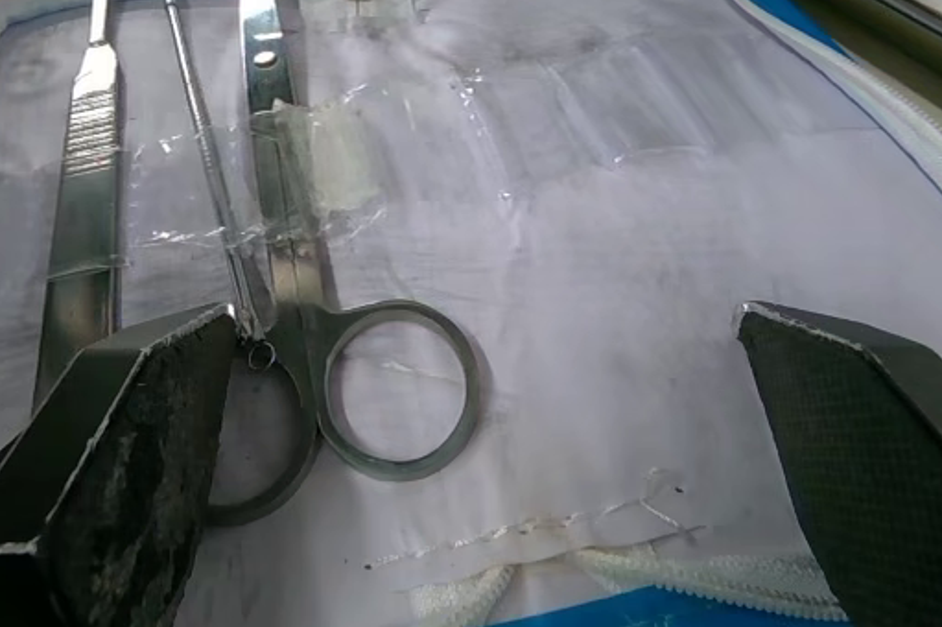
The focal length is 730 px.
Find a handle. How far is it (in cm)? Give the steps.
Position in the image: (338, 327)
Edge pixels: (315, 398), (481, 383)
Apparent span = √((481 − 315)² + (398 − 383)²) = 167 px
Real span ≈ 2.3 cm
Depth = focal length × real span ÷ apparent span = 730 × 2.3 ÷ 167 = 10.1 cm
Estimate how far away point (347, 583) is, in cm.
8.5
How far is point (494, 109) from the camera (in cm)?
13.5
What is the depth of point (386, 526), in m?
0.090
